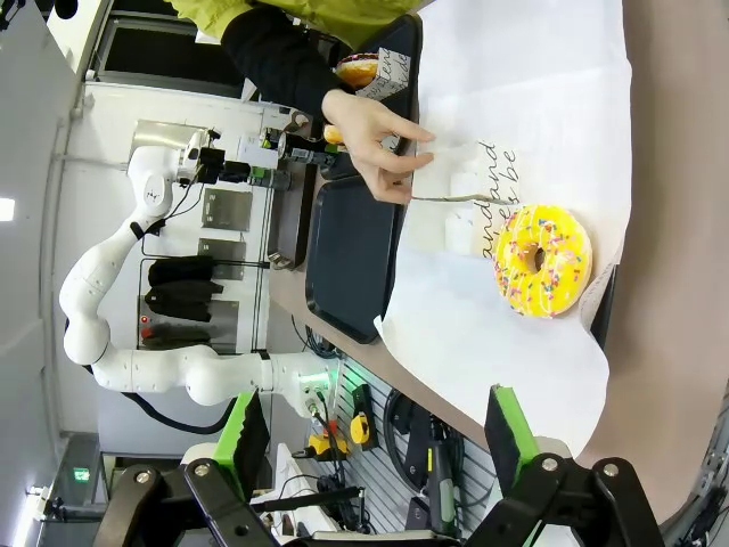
Give the pixel coordinates of a white paper box. (Use 'NOT_FOUND' if it's out of view.)
column 473, row 205
What is the distance between the camera and the yellow sprinkled donut (mm)? Answer in a sentence. (Use 'NOT_FOUND' if it's out of view.)
The yellow sprinkled donut sits about 318 mm away.
Check whether the distance from the camera to the spot at column 63, row 46 exceeds 1000 mm.
yes
